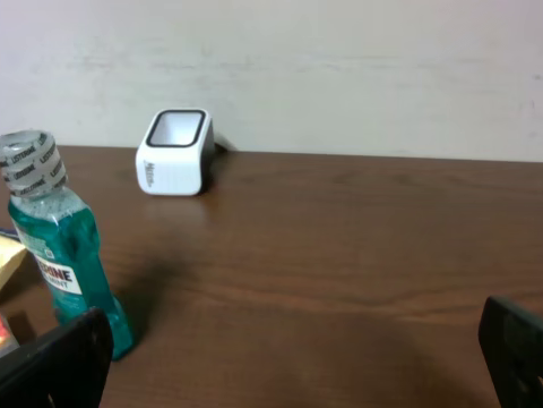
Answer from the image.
Picture a shutter sliding down over the image from the top. Which gets covered first: the cap seen at (25, 149) or the green bottle seen at (50, 214)? Answer: the cap
Suppose you tipped the photo onto its side so its top edge faced right. Which of the cap seen at (25, 149) or the green bottle seen at (50, 214) would sit nearer the left edge? Answer: the green bottle
Could the gripper sweep through the whole left half of the photo and hit the green bottle seen at (50, 214)? Answer: yes
